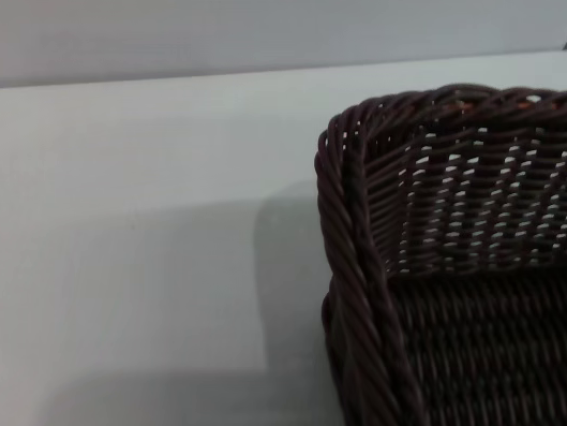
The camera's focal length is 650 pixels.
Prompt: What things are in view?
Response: A dark brown woven basket, a white surface and a pale grey background are in view.

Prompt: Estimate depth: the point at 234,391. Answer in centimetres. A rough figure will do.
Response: 32 cm

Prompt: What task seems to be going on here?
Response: Unclear, perhaps moving near a basket

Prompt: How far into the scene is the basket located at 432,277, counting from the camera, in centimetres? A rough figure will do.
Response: 36 cm

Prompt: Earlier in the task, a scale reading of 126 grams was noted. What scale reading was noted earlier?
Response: 126 grams

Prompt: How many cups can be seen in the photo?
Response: There are no cups in view.

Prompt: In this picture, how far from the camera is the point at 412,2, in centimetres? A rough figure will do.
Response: 45 cm

